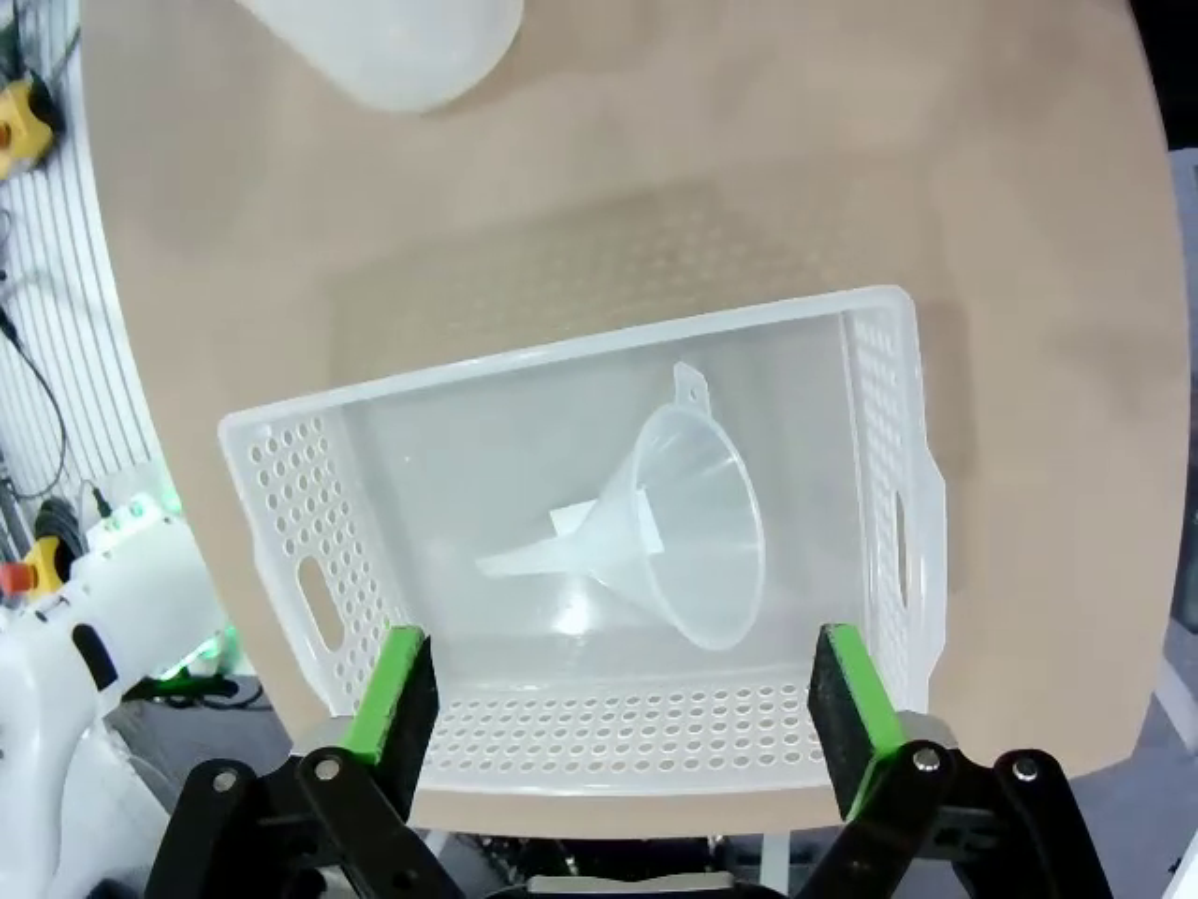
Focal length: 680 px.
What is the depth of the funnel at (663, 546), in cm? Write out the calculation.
Physical span ≈ 10.6 cm
Edges: (605, 487), (748, 631)
Span in pixels = √((748 − 605)² + (631 − 487)²) = 203 px
Depth = focal length × physical span ÷ span in pixels = 680 × 10.6 ÷ 203 = 35.5 cm
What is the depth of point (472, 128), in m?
0.281
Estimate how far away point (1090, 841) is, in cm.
6.5
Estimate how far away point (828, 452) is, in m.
0.300
